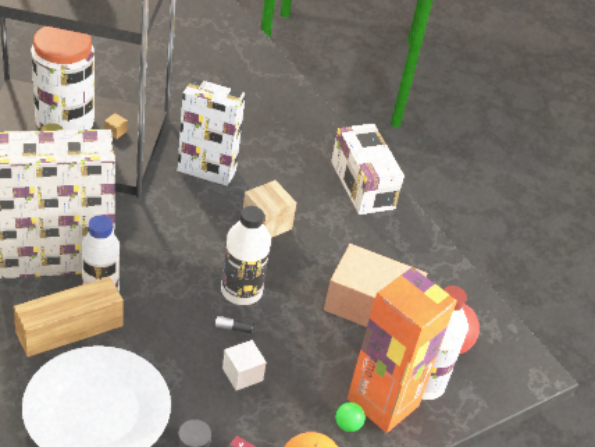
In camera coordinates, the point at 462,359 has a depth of one hundred forty-nine centimetres.
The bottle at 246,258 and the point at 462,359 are thirty-three centimetres apart.
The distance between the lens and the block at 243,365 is one hundred thirty-nine centimetres.
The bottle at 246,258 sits one hundred forty-four centimetres from the camera.
